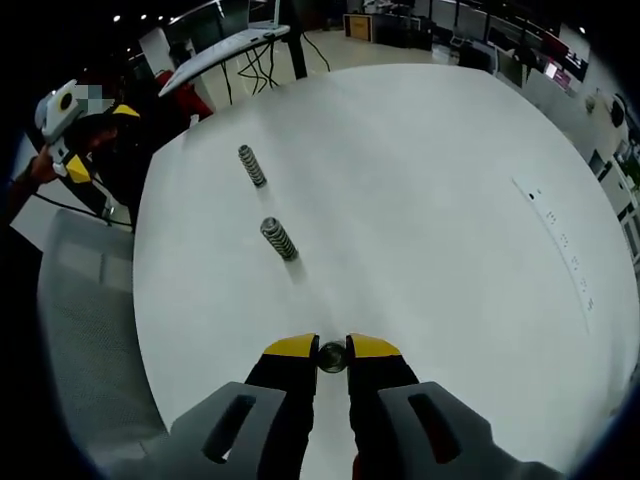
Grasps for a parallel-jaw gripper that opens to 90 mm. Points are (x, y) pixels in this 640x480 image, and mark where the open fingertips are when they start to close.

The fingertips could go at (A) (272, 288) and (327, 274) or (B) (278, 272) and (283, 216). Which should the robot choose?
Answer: B

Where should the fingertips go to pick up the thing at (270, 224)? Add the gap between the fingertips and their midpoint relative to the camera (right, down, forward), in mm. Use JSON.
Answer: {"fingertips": [[279, 262], [284, 225]], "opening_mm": 34, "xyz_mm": [-39, -2, 173]}

